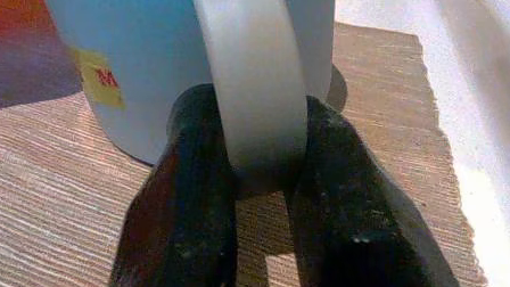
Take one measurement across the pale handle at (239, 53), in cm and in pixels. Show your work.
Actual span ≈ 1.3 cm
Opposite edges: (208, 61), (295, 39)
Span in pixels = √((295 - 208)² + (61 - 39)²) = 90 px
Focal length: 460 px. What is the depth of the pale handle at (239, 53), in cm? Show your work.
Depth = focal length · actual span / span in pixels = 460 · 1.3 / 90 = 6.6 cm
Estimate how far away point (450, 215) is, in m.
0.122
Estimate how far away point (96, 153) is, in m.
0.132
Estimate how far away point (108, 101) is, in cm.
12.5
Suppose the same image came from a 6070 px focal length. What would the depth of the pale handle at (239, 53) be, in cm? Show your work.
Depth = focal length · actual span / span in pixels = 6070 · 1.3 / 90 = 87.7 cm
